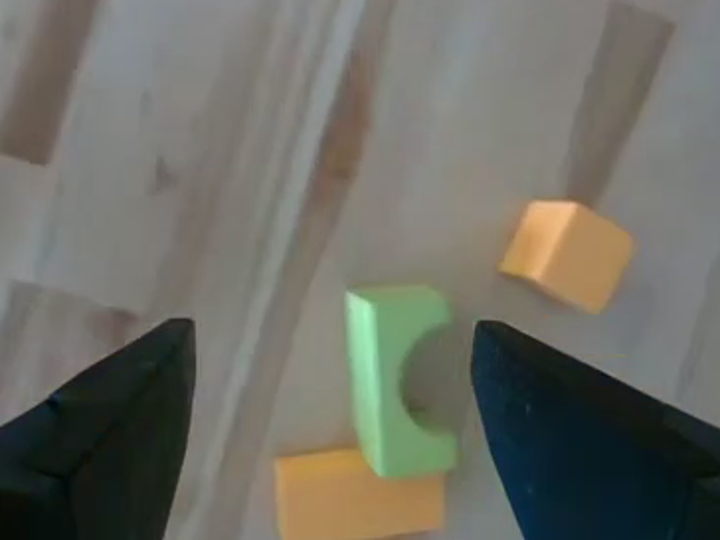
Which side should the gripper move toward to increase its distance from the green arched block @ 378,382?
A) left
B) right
A)

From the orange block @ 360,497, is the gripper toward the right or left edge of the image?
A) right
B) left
B)

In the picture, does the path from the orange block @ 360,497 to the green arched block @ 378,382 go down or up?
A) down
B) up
B)

